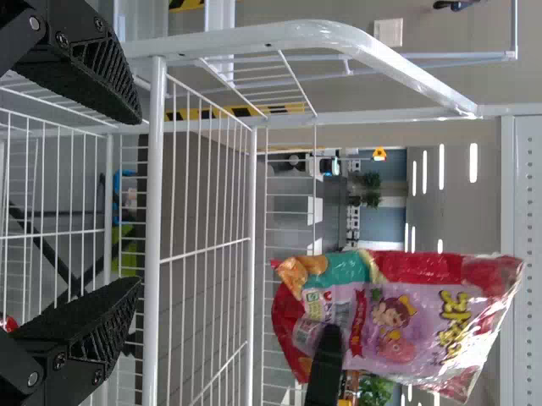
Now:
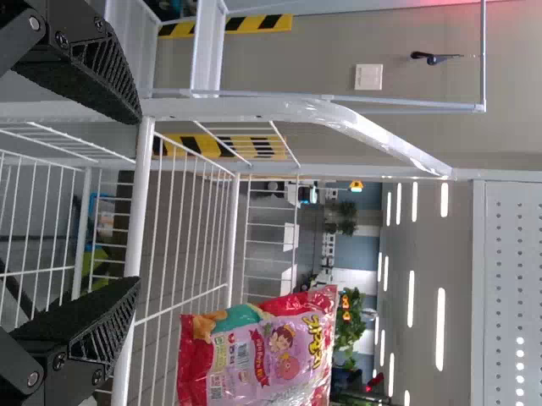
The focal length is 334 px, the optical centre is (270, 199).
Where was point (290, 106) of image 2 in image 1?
[302, 29]
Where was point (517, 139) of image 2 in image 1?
out of view
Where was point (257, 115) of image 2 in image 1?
[266, 43]
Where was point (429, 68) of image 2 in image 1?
[454, 16]
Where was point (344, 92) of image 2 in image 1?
hidden
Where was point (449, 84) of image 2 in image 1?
[476, 33]
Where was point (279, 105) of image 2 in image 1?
[289, 28]
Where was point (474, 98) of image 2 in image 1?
[504, 45]
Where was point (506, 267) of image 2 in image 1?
[539, 206]
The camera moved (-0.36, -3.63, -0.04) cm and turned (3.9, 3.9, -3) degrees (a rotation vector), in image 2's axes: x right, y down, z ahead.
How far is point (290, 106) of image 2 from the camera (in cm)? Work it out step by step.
In image 1: (302, 29)
Lens distortion: small
With the camera's turn undone = (302, 29) rotated by (-3.9, -3.9, 3) degrees = (286, 59)
Shift in y = 59 − 106 = -47 px
Pixels from centre = 59 − 199 = -140 px
Depth = (focal length × move down − pixels from centre × move ahead) / shift = (334 × (-3.63) − (-140) × (-0.04)) / (-47) = (-1212.42 − 5.6) / (-47) = -1218.02 / (-47) = 25.9 cm
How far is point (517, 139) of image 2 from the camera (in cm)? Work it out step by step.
In image 1: out of view, so can't triangulate
Depth ≈ 134.4 cm
